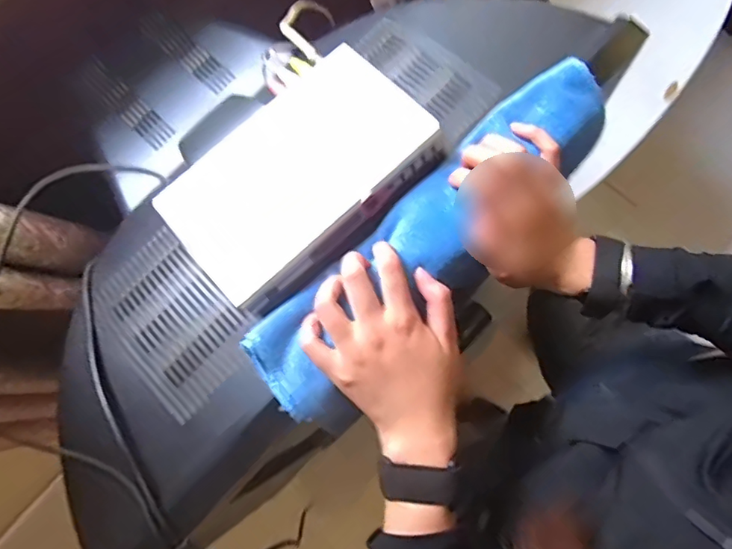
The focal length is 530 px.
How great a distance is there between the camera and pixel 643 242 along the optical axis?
4.759 feet

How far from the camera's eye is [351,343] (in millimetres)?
359

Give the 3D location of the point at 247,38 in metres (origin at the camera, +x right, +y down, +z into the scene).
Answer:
(-0.124, -0.254, 0.579)

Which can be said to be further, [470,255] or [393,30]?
[393,30]

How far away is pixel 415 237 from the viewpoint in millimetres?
387

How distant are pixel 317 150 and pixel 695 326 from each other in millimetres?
329

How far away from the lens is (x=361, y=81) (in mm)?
423

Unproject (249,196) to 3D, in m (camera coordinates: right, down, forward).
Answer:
(-0.089, -0.061, 0.426)

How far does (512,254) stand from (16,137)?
812mm

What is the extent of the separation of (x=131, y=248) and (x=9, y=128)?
527mm

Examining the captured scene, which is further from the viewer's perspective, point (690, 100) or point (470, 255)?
point (690, 100)

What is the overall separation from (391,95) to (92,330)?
30.3 centimetres

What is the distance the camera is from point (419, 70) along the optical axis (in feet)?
1.500

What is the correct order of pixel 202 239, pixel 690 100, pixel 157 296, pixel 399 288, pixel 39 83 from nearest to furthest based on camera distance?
pixel 399 288
pixel 202 239
pixel 157 296
pixel 39 83
pixel 690 100

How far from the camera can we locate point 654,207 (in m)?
1.376

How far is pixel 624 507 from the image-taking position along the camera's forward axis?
0.276m

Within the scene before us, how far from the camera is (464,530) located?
1.220 ft

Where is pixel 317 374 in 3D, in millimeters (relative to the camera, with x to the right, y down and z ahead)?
(-33, 70, 380)

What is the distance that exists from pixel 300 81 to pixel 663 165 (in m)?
1.247

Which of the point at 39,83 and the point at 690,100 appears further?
the point at 690,100

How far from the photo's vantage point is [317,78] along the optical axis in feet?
1.452

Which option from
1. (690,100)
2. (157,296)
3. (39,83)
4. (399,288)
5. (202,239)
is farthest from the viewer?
(690,100)
